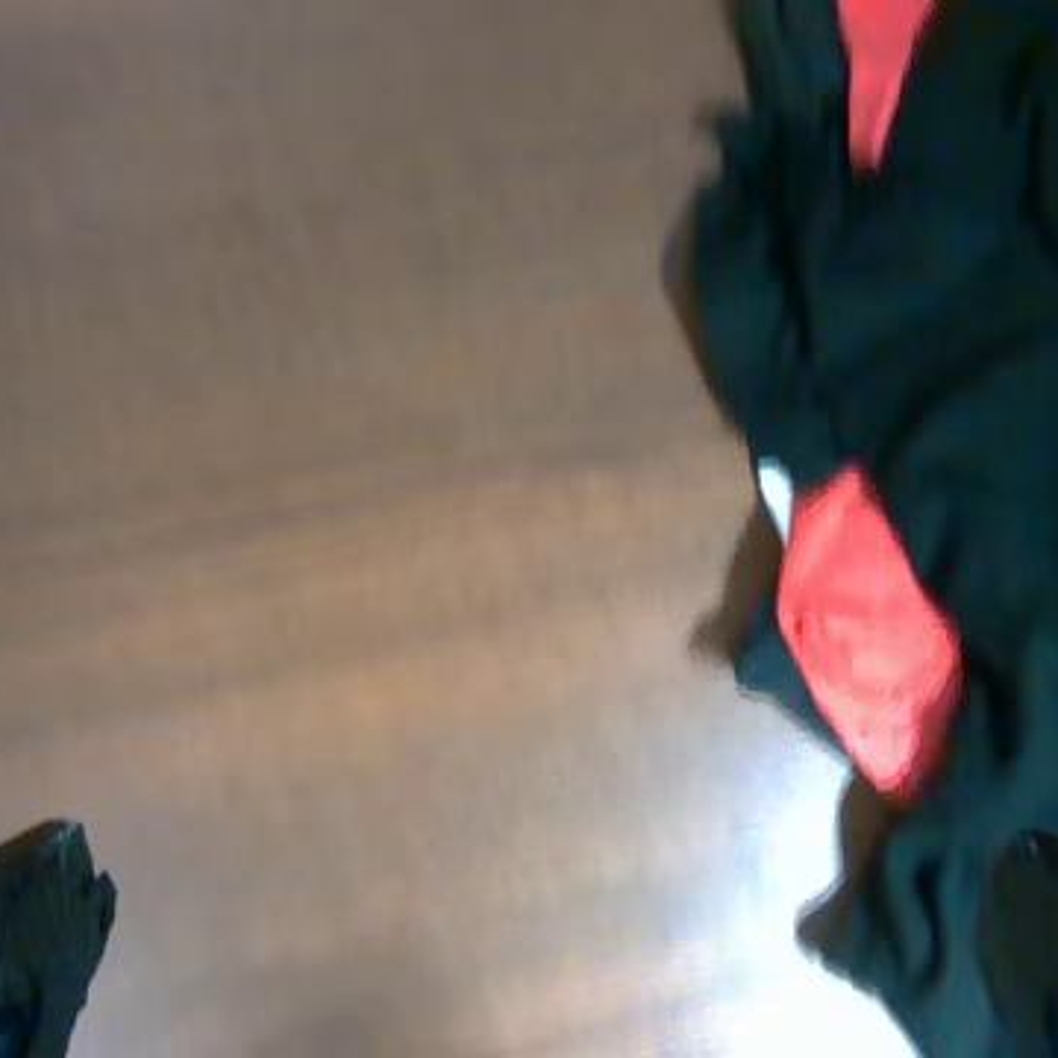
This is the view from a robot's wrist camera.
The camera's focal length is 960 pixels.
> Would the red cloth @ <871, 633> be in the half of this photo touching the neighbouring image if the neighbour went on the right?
yes
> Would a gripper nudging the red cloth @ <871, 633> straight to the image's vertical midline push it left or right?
left
